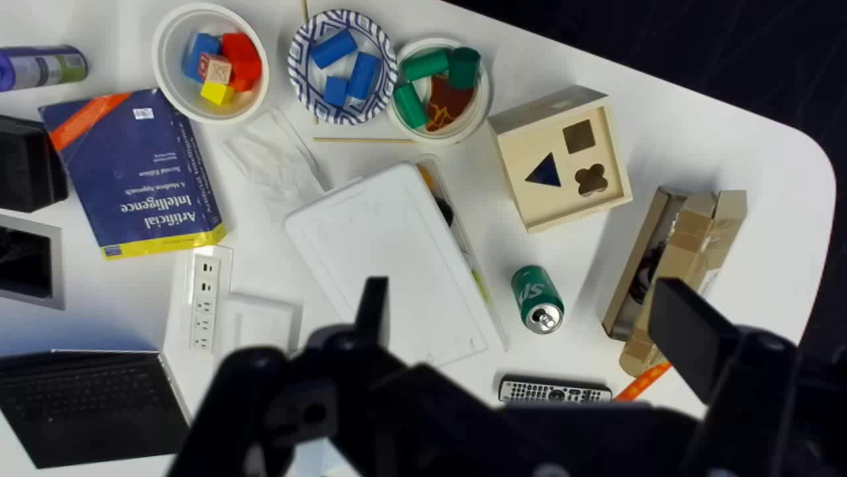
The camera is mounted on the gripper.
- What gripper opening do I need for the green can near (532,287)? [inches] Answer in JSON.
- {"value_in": 2.6}
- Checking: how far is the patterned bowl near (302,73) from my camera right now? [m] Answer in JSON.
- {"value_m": 0.691}
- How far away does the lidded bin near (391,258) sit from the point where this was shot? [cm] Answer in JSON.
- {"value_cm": 68.4}
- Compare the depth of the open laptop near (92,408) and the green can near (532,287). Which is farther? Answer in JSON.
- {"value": "open laptop"}
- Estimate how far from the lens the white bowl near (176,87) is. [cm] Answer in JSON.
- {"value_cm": 67.6}
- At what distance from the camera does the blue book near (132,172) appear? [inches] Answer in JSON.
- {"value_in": 28.2}
